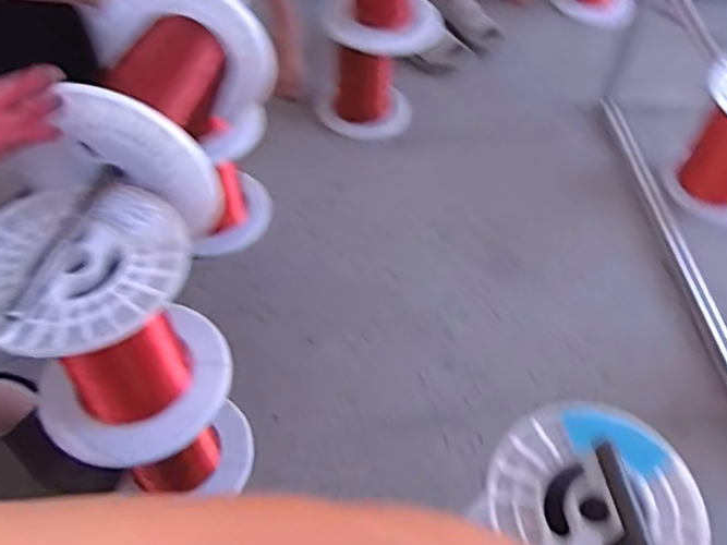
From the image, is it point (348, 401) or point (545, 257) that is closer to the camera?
point (348, 401)

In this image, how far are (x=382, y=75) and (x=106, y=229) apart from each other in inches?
31.94

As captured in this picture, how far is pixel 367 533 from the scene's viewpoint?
326 mm

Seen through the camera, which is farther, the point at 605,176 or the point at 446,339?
the point at 605,176

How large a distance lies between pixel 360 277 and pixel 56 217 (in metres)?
0.609

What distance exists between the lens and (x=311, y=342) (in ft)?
3.662

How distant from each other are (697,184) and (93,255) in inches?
43.34

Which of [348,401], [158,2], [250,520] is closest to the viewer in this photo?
[250,520]

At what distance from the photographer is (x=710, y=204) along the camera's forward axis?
1266mm

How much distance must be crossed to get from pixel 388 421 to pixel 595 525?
54.1 cm

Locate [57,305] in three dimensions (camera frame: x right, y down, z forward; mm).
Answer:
(-273, 30, 621)

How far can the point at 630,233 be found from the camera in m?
1.236

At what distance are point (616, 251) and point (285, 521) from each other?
1.043 m

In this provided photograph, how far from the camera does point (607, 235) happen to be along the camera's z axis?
123.3cm

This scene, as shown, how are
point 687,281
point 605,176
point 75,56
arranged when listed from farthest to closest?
point 605,176 → point 687,281 → point 75,56

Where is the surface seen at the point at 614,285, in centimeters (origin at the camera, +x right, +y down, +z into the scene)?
(44.3, 2.2, 116.1)

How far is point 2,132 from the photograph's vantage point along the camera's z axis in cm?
63.9

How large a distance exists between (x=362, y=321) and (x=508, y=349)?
9.91 inches

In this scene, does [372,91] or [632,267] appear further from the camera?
[372,91]

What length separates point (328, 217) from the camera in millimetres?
1241

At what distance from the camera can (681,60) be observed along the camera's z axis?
4.434ft

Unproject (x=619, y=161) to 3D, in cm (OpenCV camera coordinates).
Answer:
(52.0, -22.5, 133.4)

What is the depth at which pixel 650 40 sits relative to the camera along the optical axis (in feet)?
4.431
